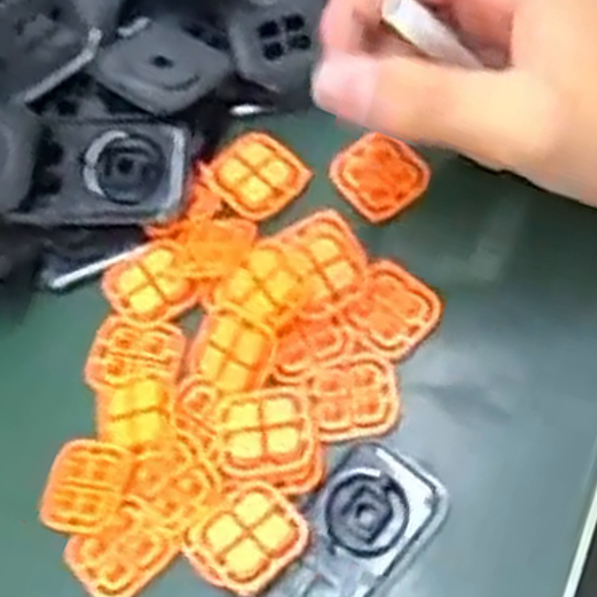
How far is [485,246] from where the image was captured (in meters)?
0.403

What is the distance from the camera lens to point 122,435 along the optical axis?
1.237ft

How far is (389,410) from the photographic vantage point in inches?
14.78

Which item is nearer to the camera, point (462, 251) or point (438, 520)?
point (438, 520)

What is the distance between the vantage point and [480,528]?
35.7cm

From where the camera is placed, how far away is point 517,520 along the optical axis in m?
0.358

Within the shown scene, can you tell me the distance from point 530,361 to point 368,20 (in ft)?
0.411

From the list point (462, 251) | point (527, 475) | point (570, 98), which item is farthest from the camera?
point (462, 251)

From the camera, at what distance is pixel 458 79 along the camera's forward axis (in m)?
0.335

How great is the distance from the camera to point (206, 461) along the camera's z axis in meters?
0.371

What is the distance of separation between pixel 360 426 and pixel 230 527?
56mm

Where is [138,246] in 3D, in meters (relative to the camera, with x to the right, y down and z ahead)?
(-0.059, -0.019, 0.413)

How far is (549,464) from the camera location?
365 millimetres

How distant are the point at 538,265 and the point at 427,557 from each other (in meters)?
0.113

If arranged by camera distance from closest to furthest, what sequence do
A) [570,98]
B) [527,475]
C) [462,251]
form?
[570,98], [527,475], [462,251]

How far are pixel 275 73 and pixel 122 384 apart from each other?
0.129 m

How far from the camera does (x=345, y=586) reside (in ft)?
1.155

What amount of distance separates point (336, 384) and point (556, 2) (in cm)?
14.1

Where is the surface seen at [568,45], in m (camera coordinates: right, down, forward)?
(0.080, -0.075, 0.335)

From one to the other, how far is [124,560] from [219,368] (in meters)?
0.072

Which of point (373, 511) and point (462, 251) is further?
point (462, 251)

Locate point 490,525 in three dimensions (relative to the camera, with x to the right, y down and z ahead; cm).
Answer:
(6.2, 7.4, 35.7)

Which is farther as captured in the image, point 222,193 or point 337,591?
point 222,193
